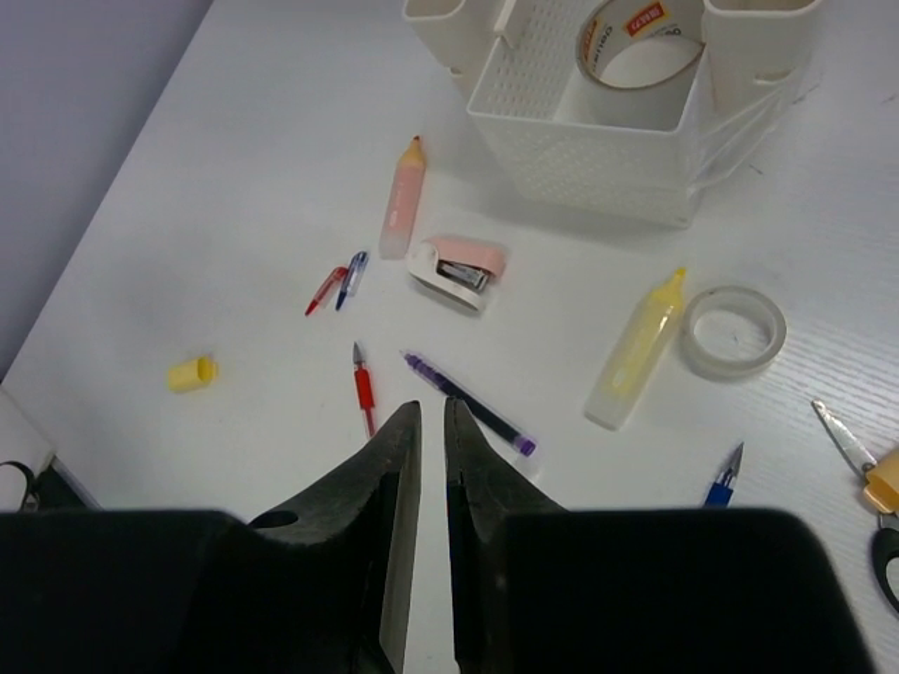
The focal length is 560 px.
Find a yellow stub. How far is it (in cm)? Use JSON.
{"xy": [191, 375], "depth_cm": 47.2}
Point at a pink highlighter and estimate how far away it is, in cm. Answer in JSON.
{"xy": [410, 167], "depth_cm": 43.4}
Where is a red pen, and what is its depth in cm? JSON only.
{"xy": [363, 382], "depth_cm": 40.4}
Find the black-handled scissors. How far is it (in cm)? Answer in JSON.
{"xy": [850, 448], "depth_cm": 27.5}
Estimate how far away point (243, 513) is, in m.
0.077
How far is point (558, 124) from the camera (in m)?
0.282
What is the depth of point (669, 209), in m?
0.325
